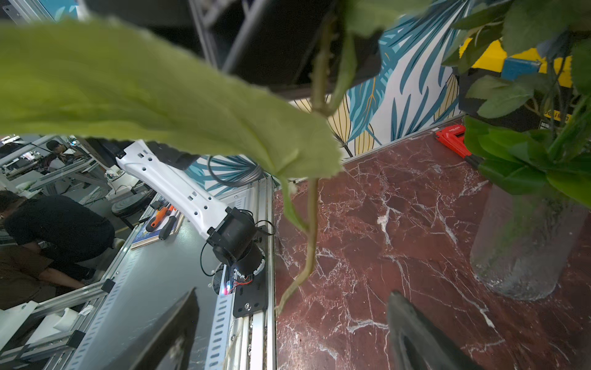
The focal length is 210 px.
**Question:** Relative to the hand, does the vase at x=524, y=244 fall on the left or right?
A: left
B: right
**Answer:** B

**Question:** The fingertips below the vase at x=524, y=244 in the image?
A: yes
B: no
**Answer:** A

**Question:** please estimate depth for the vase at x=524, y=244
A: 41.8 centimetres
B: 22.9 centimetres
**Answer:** B

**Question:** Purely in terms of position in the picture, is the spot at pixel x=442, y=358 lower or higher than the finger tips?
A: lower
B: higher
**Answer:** A

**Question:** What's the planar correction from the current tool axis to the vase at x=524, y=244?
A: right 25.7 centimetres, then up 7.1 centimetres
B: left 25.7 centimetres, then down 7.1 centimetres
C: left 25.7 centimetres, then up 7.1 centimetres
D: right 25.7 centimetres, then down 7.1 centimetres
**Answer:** D

